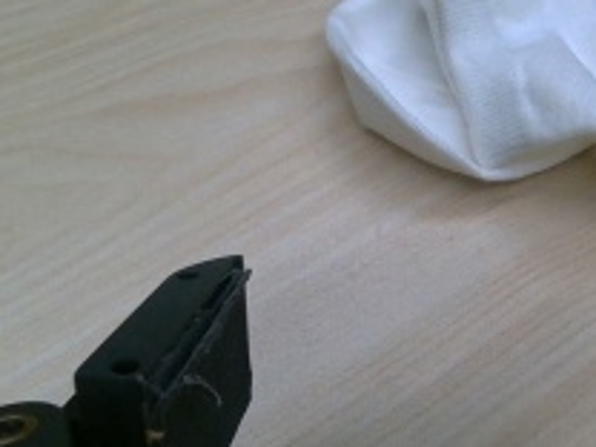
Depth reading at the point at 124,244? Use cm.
15.2 cm
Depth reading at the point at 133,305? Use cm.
14.3 cm
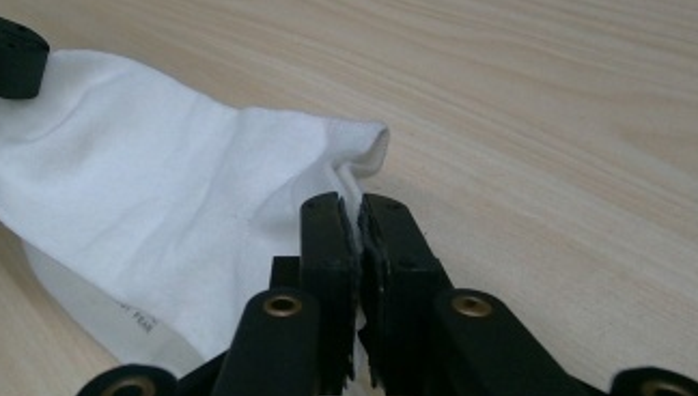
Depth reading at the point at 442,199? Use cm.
18.5 cm
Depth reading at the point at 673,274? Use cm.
16.1 cm
